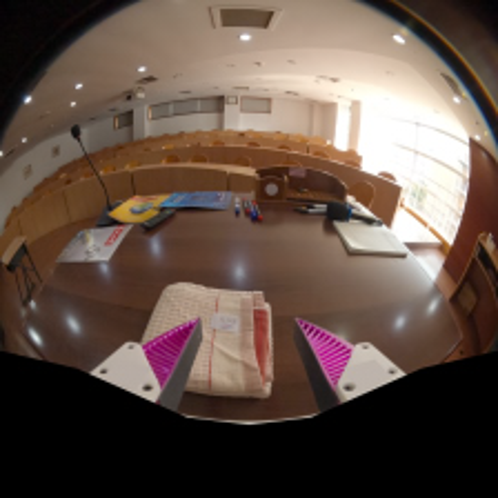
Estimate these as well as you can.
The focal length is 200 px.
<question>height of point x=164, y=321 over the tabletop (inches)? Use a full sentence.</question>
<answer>Measured up from the tabletop, point x=164, y=321 is at 1.7 in.</answer>
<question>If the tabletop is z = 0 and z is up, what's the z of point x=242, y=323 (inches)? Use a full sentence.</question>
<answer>Measured up from the tabletop, point x=242, y=323 is at 1.0 in.</answer>
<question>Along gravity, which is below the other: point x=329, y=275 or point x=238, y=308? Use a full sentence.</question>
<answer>The one that's lower is point x=329, y=275.</answer>
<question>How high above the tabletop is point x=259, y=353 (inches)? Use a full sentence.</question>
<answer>Measured up from the tabletop, point x=259, y=353 is at 1.2 in.</answer>
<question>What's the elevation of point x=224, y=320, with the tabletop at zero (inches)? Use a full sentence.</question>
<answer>Relative to the tabletop, the height of point x=224, y=320 is 1.1 in.</answer>
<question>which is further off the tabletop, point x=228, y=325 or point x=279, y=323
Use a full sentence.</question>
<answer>Of point x=228, y=325 and point x=279, y=323, point x=228, y=325 is higher.</answer>
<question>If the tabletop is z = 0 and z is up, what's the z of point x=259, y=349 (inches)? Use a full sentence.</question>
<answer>Point x=259, y=349 is 1.2 in above the tabletop.</answer>
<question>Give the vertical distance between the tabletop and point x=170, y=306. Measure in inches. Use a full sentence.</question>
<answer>Measured up from the tabletop, point x=170, y=306 is at 1.7 in.</answer>
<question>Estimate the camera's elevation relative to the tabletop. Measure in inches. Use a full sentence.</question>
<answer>The camera is 11.4 in above the tabletop.</answer>
